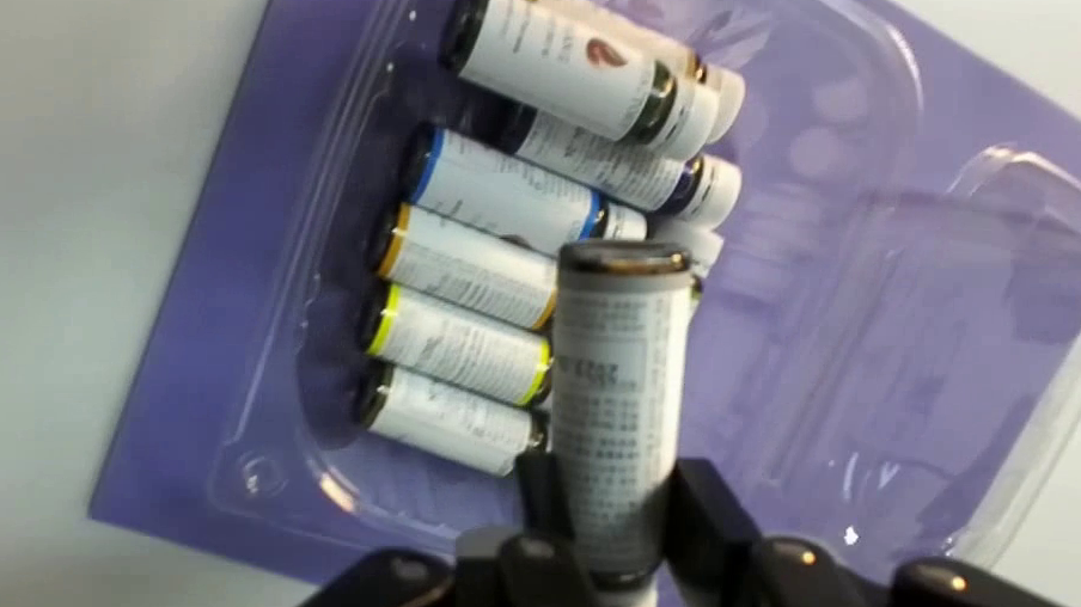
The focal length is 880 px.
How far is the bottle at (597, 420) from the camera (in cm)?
15.6
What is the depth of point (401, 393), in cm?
27.5
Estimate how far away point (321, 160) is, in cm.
27.0
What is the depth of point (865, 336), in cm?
32.8
